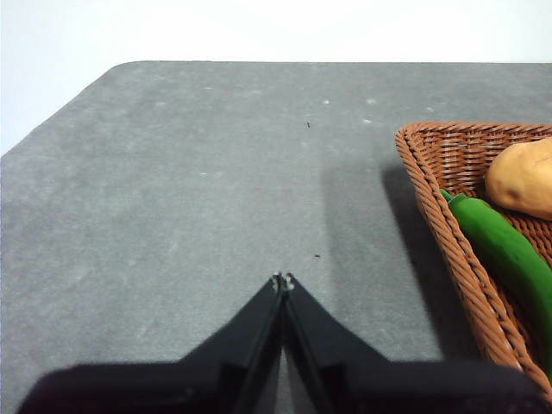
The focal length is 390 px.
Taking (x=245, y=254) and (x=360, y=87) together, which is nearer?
(x=245, y=254)

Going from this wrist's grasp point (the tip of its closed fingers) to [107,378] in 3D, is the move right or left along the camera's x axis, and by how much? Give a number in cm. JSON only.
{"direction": "left", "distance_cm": 2.4}

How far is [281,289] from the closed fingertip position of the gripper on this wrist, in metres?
0.02

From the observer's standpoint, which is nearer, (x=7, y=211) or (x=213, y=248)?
(x=213, y=248)

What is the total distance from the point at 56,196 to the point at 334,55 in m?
0.54

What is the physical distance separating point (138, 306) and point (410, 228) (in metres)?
0.22

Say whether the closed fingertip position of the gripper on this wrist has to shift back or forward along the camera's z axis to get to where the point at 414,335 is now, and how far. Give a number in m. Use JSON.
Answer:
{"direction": "forward", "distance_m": 0.114}

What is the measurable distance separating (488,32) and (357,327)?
665 mm

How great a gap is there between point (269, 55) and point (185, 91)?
199mm

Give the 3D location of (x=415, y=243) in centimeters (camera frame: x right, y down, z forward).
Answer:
(10.7, 2.9, 31.8)

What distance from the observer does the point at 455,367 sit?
2.20 inches

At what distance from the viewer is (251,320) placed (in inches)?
3.80

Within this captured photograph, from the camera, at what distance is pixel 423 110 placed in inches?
21.21

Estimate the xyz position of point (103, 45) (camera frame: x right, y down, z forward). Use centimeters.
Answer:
(-31.8, -28.9, 70.1)

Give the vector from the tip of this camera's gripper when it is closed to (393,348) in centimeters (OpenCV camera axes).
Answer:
(6.8, 5.9, 10.7)

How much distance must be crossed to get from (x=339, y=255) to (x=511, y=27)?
2.070 feet

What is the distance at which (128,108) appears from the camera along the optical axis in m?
0.54

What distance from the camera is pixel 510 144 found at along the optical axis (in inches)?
13.95

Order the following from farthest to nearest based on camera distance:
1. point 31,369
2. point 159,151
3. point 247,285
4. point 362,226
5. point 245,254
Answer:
point 159,151 → point 362,226 → point 245,254 → point 247,285 → point 31,369

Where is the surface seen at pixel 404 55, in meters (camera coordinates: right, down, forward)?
(0.223, -0.277, 0.718)

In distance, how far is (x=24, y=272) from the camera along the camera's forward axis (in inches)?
11.40

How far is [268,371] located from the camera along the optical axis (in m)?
0.10

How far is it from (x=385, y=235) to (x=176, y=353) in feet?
0.61

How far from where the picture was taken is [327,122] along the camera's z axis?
50.6cm

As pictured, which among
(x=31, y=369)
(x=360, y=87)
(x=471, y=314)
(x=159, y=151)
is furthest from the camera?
(x=360, y=87)

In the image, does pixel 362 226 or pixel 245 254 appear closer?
pixel 245 254

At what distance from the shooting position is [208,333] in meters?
0.25
